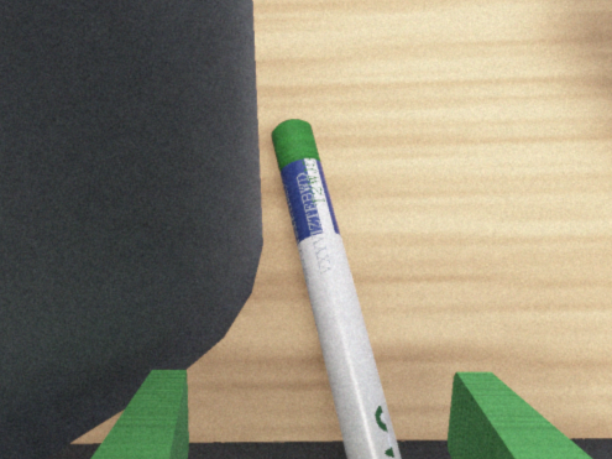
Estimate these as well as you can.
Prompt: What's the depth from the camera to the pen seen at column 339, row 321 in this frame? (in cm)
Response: 10.6cm

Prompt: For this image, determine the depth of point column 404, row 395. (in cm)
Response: 11.0cm

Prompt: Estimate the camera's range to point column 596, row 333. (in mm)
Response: 116mm

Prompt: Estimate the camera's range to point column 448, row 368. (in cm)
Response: 11.2cm

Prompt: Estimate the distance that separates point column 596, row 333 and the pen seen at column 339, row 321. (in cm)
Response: 4.5cm

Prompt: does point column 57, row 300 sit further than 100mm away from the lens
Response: no

